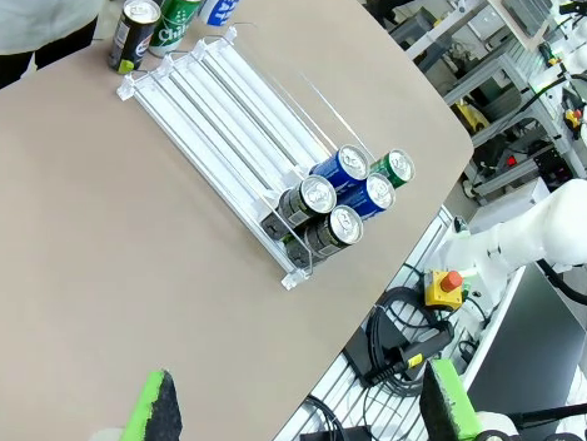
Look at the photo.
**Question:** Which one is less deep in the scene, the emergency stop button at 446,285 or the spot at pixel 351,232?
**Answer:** The spot at pixel 351,232.

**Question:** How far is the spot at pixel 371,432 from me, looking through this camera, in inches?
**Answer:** The spot at pixel 371,432 sits about 30.8 inches away.

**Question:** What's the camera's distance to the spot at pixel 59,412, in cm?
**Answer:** 42.4 centimetres.

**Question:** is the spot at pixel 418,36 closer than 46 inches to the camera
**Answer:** Nope.

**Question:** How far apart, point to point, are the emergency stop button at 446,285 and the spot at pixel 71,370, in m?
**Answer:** Roughly 0.757 metres.

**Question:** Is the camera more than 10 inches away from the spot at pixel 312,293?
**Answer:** Yep.

